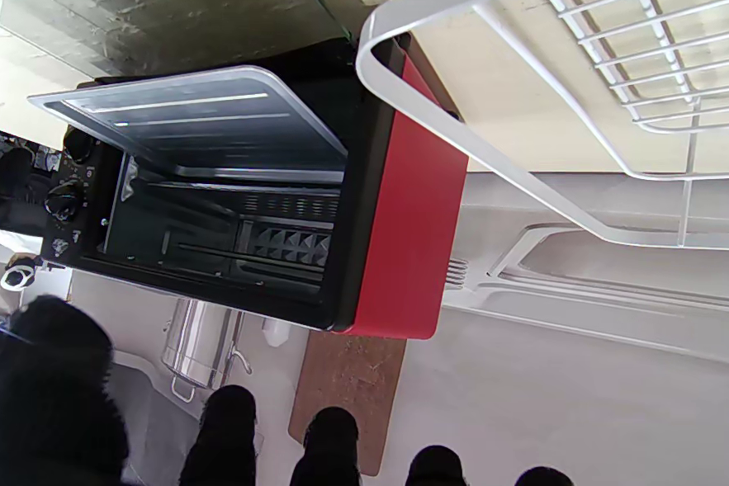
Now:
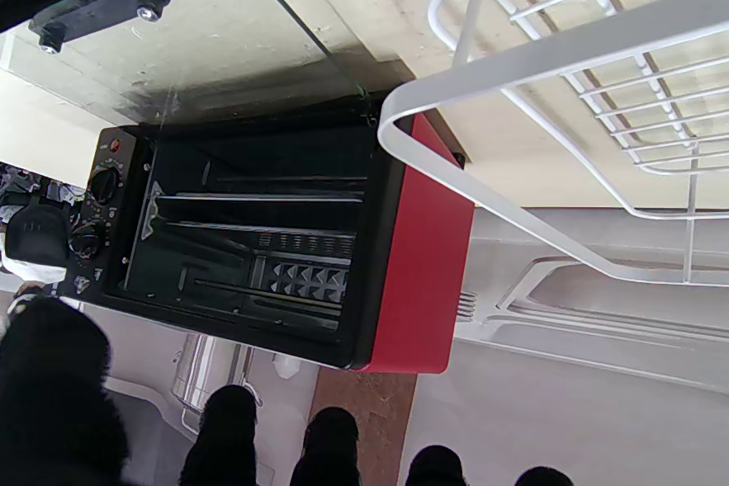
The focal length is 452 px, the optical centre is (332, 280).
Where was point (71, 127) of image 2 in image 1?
[48, 83]
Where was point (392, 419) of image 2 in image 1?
[381, 386]
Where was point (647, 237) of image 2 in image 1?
[642, 202]
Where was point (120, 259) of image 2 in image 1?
[99, 221]
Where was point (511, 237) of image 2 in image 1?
[504, 202]
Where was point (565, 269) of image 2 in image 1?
[558, 236]
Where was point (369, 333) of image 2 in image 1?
[352, 293]
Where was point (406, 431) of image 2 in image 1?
[394, 397]
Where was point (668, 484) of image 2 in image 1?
[653, 450]
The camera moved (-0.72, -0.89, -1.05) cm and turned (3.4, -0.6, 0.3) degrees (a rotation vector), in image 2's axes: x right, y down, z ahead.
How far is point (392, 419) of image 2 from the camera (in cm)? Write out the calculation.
Same point in image 1: (381, 386)
Lens distortion: small
With the camera's turn undone = (381, 386) rotated by (-3.4, 0.6, -0.3) degrees = (387, 415)
Shift in x = 387 - 392 = -5 px, too small to triangulate
Depth ≈ 57.2 cm
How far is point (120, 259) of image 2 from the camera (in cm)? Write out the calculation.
Same point in image 1: (99, 221)
Lens distortion: small
With the camera's turn undone = (99, 221) rotated by (-3.4, 0.6, -0.3) degrees = (106, 250)
Shift in x = 106 - 120 = -14 px
Pixels from centre = 106 - 332 = -226 px
Depth = (focal length * move right - pixels from centre * move ahead) / shift = (452 * (-0.72) - (-226) * (-1.05)) / (-14) = (-325.44 - 237.3) / (-14) = -562.74 / (-14) = 40.2 cm
